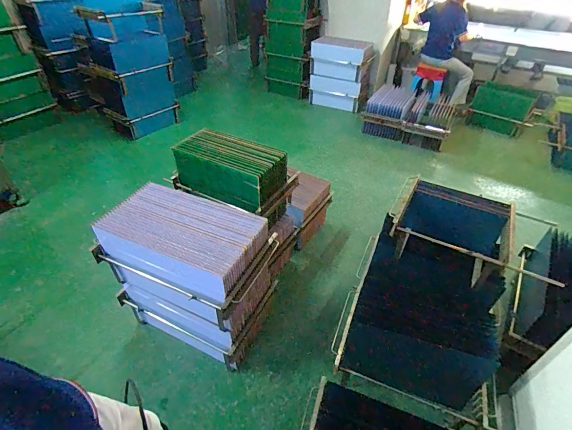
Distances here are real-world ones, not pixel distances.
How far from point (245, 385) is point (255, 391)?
0.058m

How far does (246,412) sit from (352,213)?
1704 millimetres

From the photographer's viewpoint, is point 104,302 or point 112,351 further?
point 104,302

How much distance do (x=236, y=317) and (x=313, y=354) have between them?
1.557 feet

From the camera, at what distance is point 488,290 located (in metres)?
1.550

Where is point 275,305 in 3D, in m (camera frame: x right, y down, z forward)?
(-0.066, 0.542, 2.000)

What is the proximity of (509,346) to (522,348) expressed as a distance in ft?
0.164

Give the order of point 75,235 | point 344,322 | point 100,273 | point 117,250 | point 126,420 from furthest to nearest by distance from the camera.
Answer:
point 75,235 → point 100,273 → point 344,322 → point 117,250 → point 126,420

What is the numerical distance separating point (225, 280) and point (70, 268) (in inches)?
58.24

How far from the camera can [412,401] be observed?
1418 mm

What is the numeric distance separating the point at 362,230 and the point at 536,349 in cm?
129.0

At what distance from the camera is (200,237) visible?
1.311 m

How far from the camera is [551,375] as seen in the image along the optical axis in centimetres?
122.7

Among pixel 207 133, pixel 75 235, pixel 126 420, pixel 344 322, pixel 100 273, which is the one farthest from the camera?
pixel 75 235

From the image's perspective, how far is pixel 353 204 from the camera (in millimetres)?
2809

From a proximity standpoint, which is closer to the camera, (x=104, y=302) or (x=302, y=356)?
(x=302, y=356)

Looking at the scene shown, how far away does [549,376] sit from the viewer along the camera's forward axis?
1239 mm

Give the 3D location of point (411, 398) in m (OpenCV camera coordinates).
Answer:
(0.547, 0.799, 1.444)

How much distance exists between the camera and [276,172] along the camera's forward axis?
66.61 inches

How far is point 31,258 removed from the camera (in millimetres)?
2142

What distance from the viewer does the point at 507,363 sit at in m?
1.493

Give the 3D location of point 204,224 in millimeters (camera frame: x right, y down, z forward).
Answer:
(-334, 39, 1366)

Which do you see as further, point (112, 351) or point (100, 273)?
point (100, 273)
